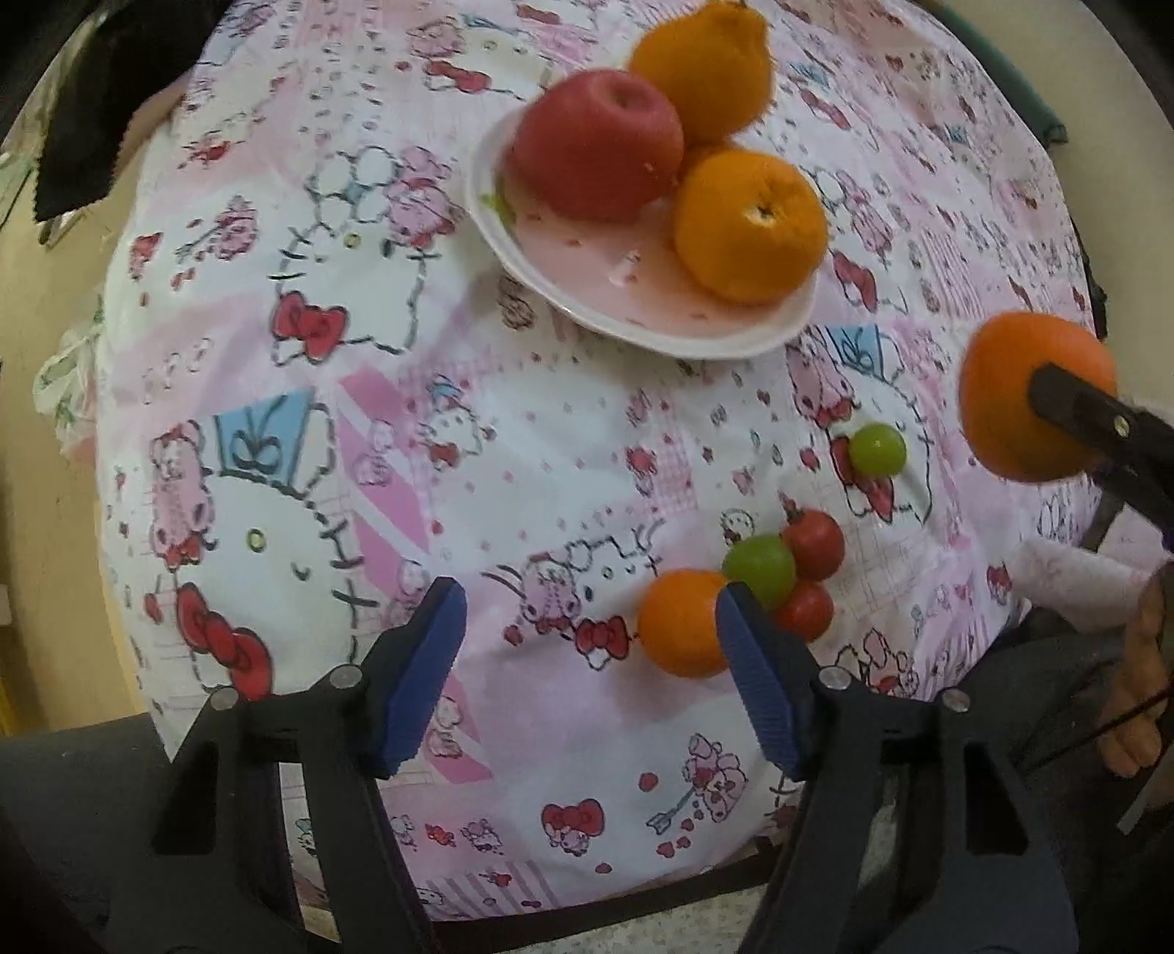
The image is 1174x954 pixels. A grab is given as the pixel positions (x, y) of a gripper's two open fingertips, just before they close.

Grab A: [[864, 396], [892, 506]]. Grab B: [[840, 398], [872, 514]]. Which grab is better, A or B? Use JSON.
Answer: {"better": "A", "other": "slips"}

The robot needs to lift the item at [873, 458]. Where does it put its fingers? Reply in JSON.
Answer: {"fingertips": [[861, 407], [885, 498]]}

